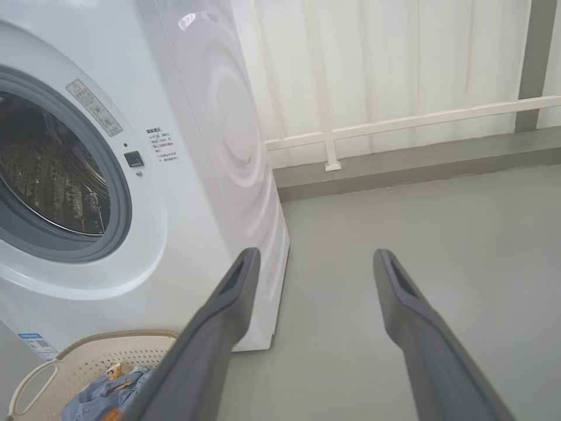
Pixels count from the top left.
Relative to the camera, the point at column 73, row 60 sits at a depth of 38.6 cm.
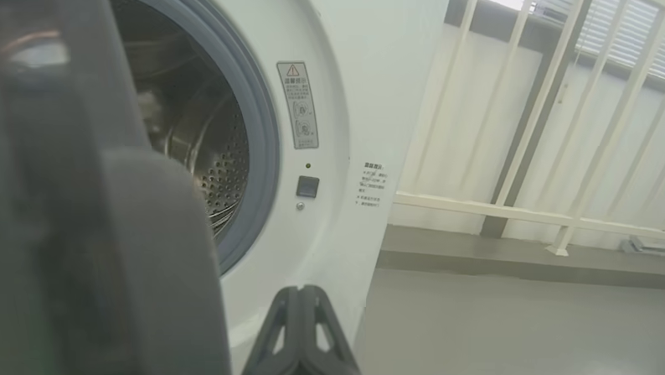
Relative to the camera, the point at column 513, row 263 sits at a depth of 158.8 cm.
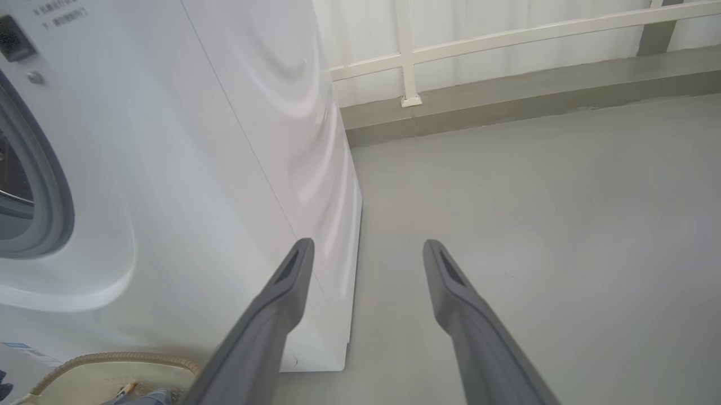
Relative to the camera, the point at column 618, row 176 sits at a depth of 62.0 cm.
